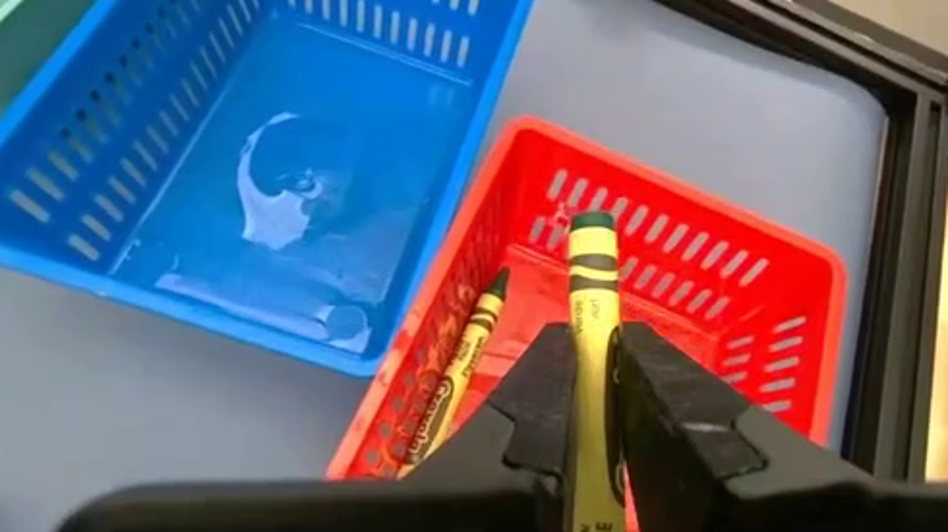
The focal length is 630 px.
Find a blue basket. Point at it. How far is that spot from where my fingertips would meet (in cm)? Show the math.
Where the fingertips would meet: pixel (605, 357), depth ≈ 10.9 cm
Blue basket: pixel (217, 171), depth ≈ 22.0 cm
Forward = object depth - fingertip depth = 22.0 - 10.9 = 11.1 cm
Right of the fingertips ≈ -12.5 cm
Down from the fingertips ≈ -4.6 cm
Straight-line distance = √(forward² + right² + down²) = √(11.1² + (-12.5)² + (-4.6)²) = 17.3 cm
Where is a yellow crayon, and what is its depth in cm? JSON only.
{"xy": [594, 457], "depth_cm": 9.5}
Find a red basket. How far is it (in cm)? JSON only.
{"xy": [732, 283], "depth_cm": 21.2}
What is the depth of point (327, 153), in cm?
23.2
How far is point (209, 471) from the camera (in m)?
0.184
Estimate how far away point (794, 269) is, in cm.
19.7
